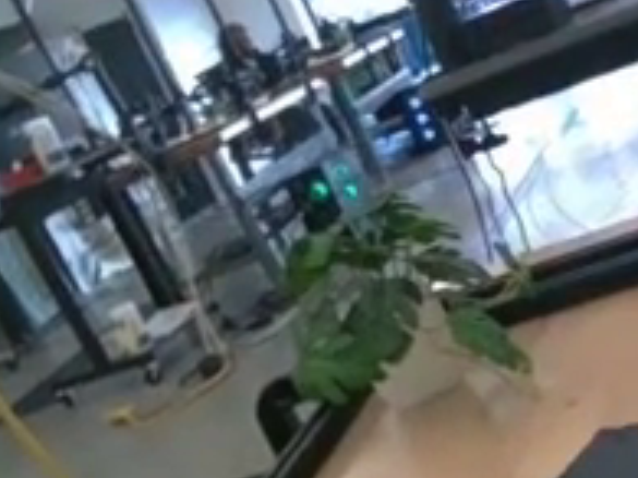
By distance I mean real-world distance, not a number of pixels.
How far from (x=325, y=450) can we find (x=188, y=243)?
3.328 meters

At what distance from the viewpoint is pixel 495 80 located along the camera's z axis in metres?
1.125

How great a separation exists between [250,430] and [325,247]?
238.2 centimetres

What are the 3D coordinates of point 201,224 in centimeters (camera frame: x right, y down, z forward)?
(-39.6, -5.1, 401.2)

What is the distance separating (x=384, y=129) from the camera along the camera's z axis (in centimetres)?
424.7

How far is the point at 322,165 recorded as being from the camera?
13.395 ft

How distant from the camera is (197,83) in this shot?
4.270 m

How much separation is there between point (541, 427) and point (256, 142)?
355.4 centimetres

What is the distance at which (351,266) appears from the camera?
26.19 inches

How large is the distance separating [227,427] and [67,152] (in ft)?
4.466

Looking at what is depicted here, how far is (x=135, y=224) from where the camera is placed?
3885 millimetres

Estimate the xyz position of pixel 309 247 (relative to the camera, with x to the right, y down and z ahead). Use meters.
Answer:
(-0.003, 0.005, 0.686)

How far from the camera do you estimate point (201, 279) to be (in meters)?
3.926

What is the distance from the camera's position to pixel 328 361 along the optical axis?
0.634m

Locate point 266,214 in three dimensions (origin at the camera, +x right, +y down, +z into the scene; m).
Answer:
(-0.169, -0.087, 4.006)

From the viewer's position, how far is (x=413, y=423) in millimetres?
656
